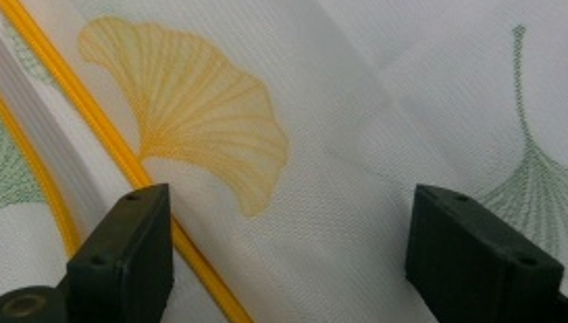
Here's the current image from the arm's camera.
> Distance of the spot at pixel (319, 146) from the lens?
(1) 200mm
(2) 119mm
2
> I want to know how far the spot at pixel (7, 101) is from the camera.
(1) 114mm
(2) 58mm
1
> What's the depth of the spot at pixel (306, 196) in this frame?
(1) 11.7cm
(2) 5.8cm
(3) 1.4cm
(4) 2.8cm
1
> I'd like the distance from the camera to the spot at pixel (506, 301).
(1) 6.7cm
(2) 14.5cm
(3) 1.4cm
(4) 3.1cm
1
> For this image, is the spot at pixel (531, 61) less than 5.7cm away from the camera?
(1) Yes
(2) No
2
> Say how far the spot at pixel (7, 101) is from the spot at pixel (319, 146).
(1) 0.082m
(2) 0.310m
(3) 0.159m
1
